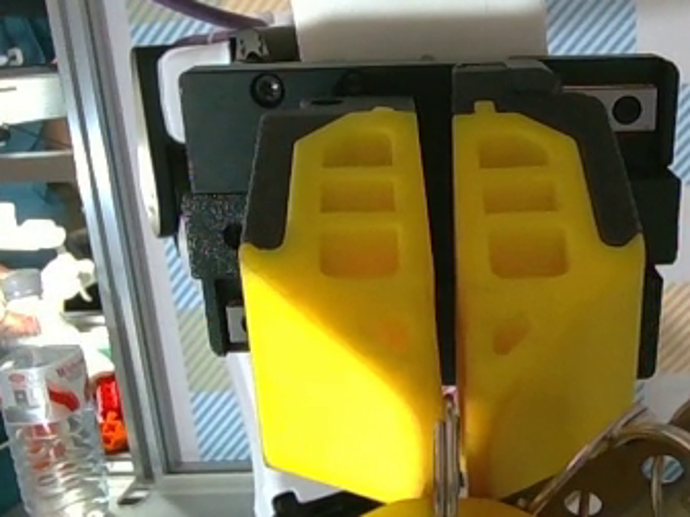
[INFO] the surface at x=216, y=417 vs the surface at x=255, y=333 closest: The surface at x=255, y=333
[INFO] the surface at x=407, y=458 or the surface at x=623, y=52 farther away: The surface at x=623, y=52
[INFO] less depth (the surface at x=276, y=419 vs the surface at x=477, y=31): The surface at x=276, y=419
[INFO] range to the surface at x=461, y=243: 10.7 cm
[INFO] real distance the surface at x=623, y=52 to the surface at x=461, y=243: 60.7 cm
